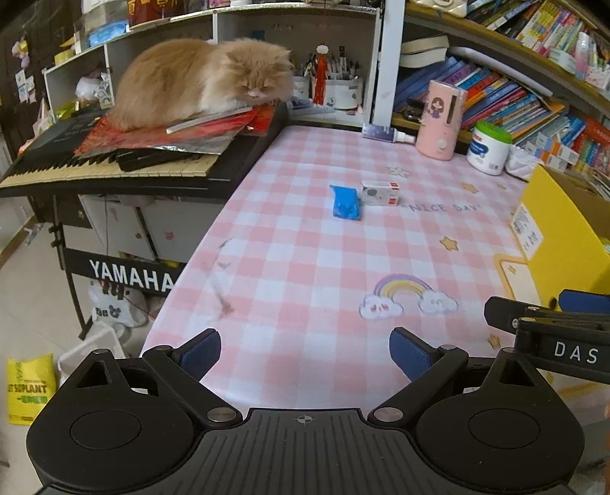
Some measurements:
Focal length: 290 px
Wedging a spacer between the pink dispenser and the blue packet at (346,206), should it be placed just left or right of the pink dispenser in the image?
left
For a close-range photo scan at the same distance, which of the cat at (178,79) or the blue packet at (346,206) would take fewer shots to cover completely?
the blue packet
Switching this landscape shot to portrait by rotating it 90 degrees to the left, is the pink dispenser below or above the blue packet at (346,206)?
above
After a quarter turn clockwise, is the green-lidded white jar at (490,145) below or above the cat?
below
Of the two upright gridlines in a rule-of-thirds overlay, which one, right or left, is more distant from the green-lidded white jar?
left
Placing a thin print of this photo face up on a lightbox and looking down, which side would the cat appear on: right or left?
left
